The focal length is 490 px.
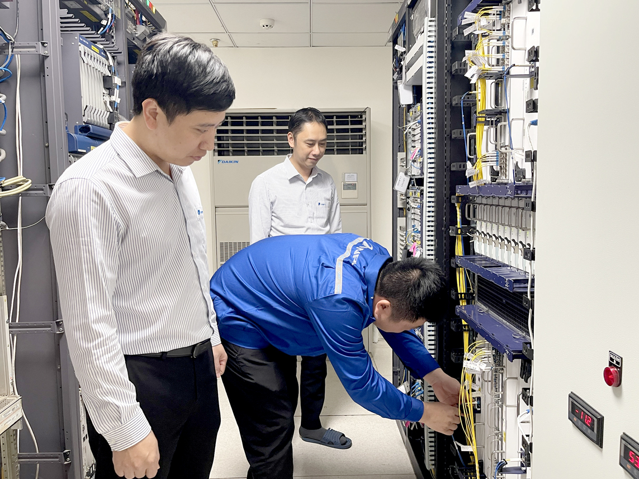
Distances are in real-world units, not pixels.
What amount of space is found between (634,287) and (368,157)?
3.18m

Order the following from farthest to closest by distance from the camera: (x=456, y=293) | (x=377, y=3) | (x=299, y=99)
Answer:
(x=299, y=99) > (x=377, y=3) > (x=456, y=293)

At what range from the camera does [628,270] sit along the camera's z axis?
2.62ft

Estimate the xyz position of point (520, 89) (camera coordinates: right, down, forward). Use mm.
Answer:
(590, -442, 1436)

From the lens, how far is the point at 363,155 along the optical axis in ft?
12.8

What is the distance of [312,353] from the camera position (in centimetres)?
167

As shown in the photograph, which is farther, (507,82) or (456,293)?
(456,293)

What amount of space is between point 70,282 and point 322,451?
195cm

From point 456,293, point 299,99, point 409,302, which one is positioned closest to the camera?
point 409,302

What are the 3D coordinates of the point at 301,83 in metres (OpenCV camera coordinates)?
(-0.16, -1.41, 4.42)

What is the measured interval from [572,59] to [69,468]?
2201 millimetres

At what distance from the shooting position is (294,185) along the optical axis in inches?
108

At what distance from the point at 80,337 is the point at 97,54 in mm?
1675

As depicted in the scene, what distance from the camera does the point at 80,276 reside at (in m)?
0.94

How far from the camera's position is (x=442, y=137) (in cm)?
181

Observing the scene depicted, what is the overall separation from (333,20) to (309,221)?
5.97 ft

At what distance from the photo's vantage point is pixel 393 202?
2.81 meters

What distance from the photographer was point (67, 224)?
93 centimetres

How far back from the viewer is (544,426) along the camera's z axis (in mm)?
1129

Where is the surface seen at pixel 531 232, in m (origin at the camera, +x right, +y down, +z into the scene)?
(0.59, -0.02, 1.35)

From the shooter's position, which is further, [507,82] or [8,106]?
[8,106]

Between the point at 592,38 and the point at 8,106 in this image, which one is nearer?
the point at 592,38

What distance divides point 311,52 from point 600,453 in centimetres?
410
